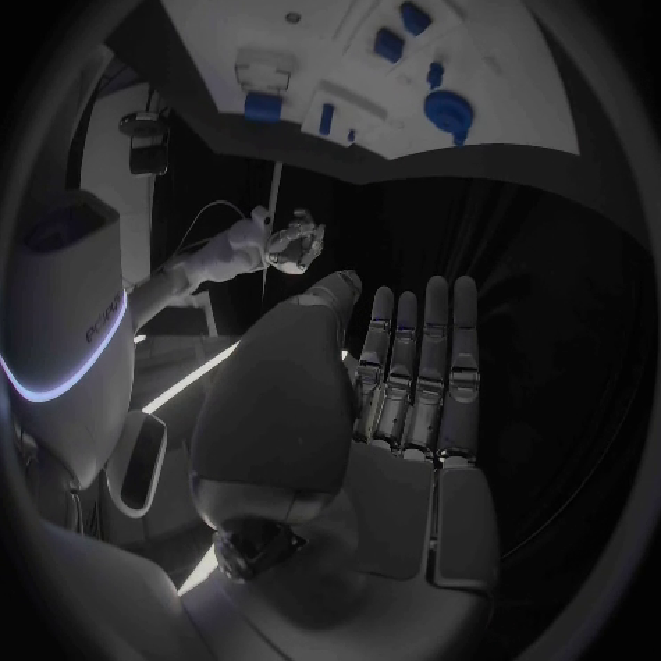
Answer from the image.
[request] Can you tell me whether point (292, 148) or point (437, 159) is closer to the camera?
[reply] point (437, 159)
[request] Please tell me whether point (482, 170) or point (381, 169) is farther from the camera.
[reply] point (381, 169)
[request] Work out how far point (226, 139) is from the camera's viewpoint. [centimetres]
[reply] 38.5 cm
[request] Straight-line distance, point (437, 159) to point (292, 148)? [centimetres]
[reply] 38.1 cm
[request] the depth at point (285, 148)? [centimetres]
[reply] 43.5 cm
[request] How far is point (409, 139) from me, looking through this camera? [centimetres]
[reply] 25.5 cm
